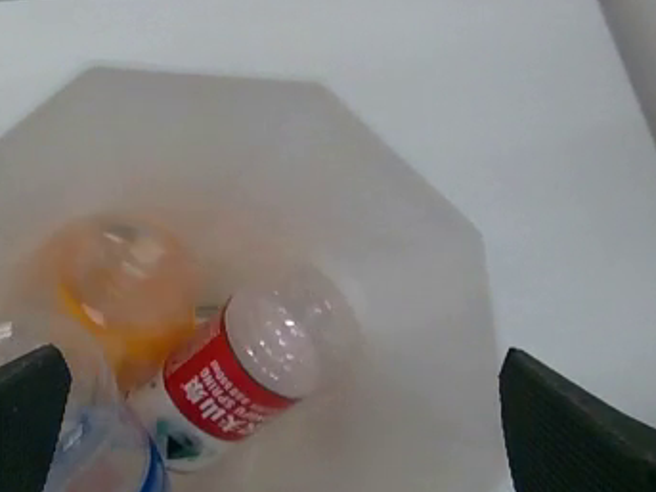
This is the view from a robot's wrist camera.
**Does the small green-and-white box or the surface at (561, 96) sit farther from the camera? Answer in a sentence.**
I don't see any small green-and-white box in this image.

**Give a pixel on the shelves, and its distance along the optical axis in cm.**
I can't tell, because I don't see any shelves.

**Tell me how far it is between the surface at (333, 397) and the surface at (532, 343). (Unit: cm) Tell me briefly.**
Approximately 17.8 centimetres.

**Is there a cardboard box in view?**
no

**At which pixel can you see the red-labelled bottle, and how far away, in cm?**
(243, 380), 36.2 centimetres

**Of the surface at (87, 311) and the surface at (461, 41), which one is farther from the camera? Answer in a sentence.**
I'd go with the surface at (461, 41).

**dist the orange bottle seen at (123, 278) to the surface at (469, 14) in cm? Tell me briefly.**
About 45.3 centimetres, straight-line.

